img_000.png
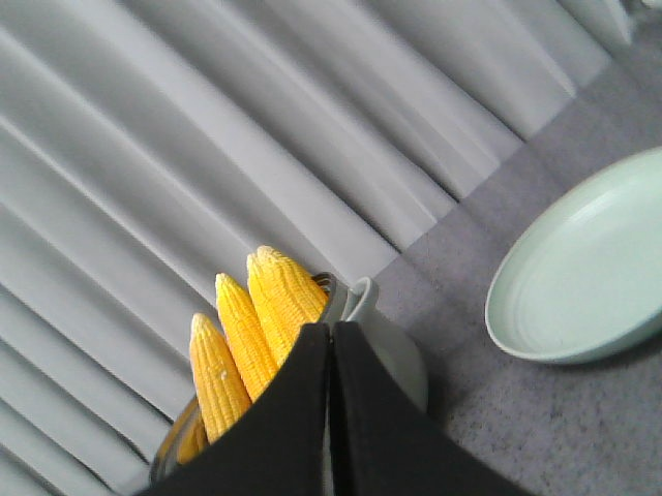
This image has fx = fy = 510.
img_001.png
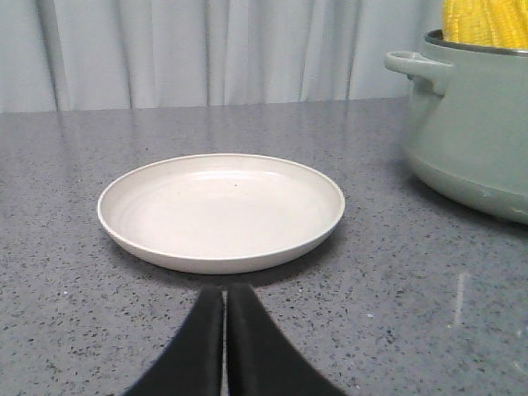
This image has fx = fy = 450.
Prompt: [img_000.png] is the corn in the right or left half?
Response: left

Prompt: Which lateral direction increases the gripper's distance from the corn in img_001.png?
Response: left

